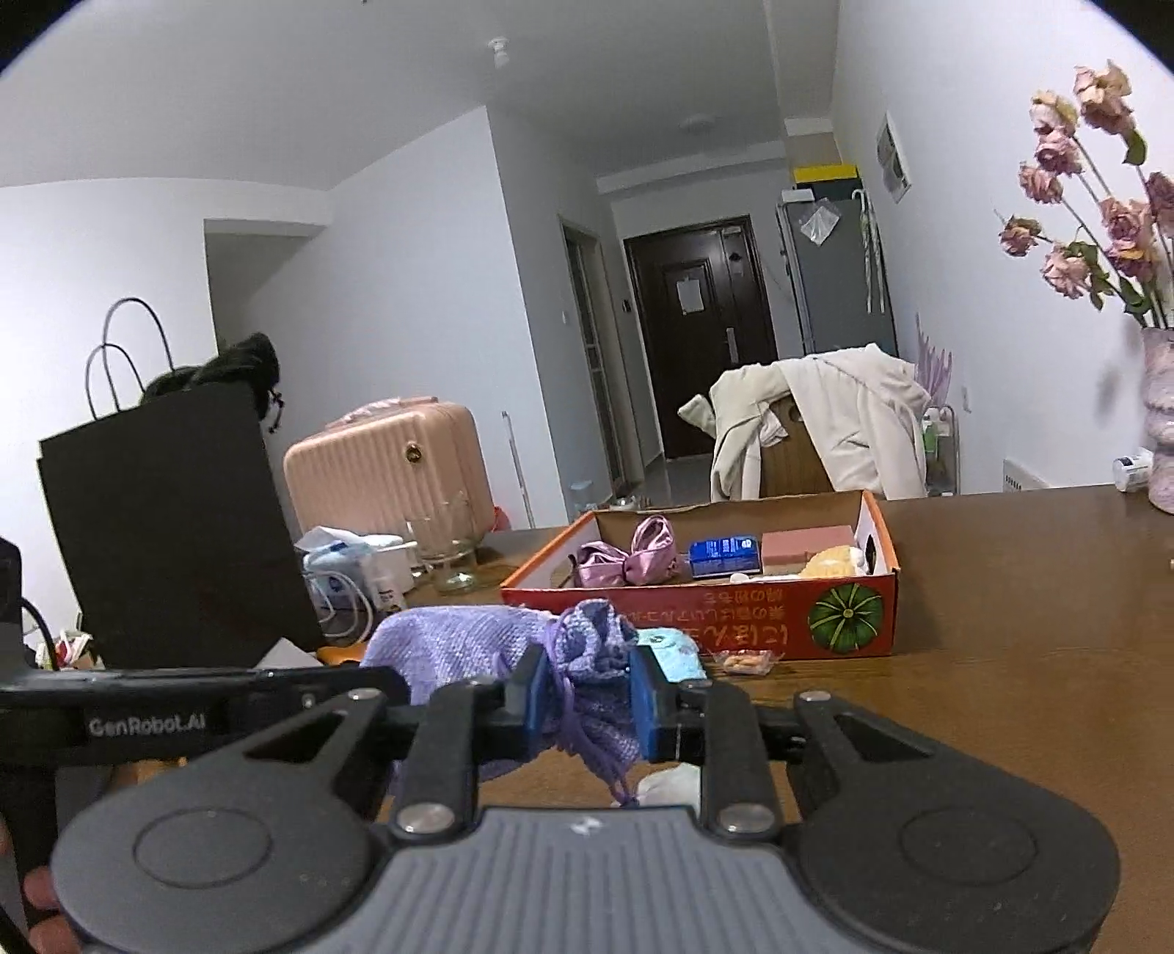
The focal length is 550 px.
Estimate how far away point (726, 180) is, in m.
3.950
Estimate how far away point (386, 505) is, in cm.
75.7
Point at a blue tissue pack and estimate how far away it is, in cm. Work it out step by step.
Pixel: (727, 555)
Opposite edges: (689, 560), (758, 552)
Size in the image = √((758 - 689)² + (560 - 552)²) = 69 px
Physical size ≈ 7.4 cm
Distance from the camera = focal length · physical size / size in the image = 550 · 7.4 / 69 = 59.0 cm
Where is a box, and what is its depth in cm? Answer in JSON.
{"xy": [792, 617], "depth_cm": 38.0}
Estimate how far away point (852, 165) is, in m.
2.403
